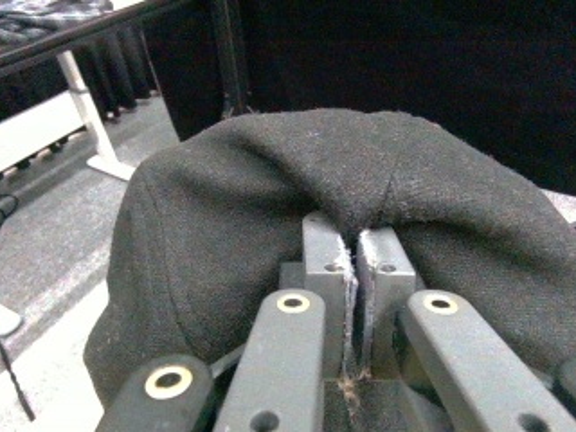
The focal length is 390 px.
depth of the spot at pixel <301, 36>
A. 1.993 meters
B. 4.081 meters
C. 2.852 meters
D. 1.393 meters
D

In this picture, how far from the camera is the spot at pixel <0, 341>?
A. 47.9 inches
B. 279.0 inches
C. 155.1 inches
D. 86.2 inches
A

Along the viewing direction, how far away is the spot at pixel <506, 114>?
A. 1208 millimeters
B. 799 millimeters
A

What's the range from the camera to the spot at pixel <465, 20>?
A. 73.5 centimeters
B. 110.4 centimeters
B

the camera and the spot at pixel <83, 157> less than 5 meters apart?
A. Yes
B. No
A

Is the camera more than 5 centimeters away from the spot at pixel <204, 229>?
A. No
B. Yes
B

